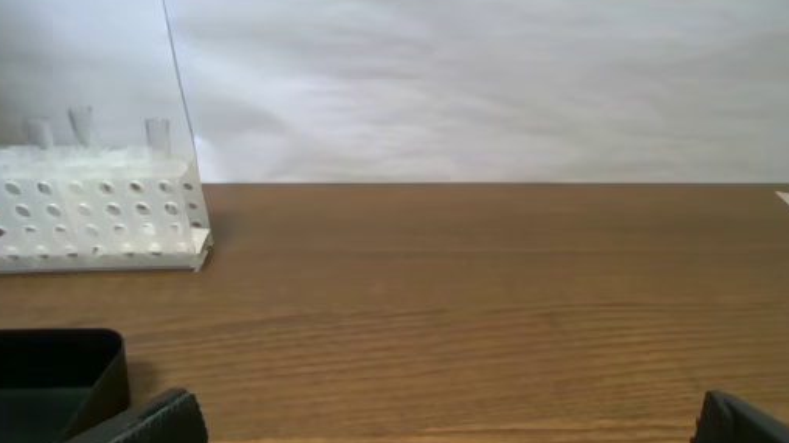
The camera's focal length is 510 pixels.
For alignment with the white perforated rack @ (62, 207), is a left correction of the hand required? Answer yes or no.
Yes
How far must you still advance to be level with the white perforated rack @ (62, 207) (millimetres)? Roughly is fine. Reply in plain English.
About 276 mm along the axis.
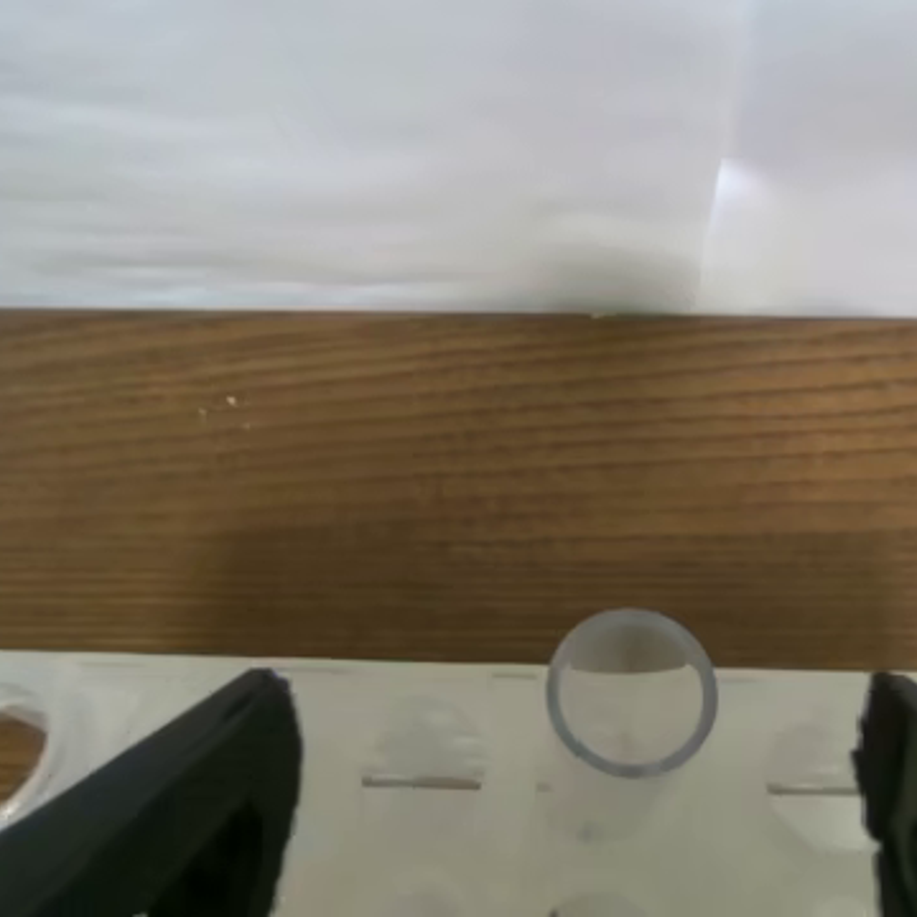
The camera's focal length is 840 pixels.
For alignment with the white perforated rack @ (434, 839), is a left correction of the hand required? Answer yes or no.
Yes
How far must you still advance to be level with the test tube @ (632, 696) (millimetres)? Roughly is fine. Reply in plain English.
About 18 mm along the axis.
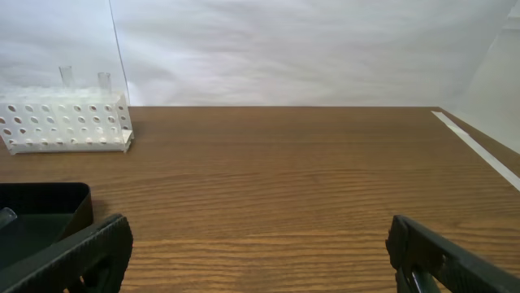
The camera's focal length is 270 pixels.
For alignment with the white perforated rack @ (57, 119), is a left correction of the hand required? Answer yes or no.
Yes
How far must you still advance to be level with the white perforated rack @ (57, 119) (millimetres)? Roughly is fine. Reply in plain English.
About 276 mm along the axis.
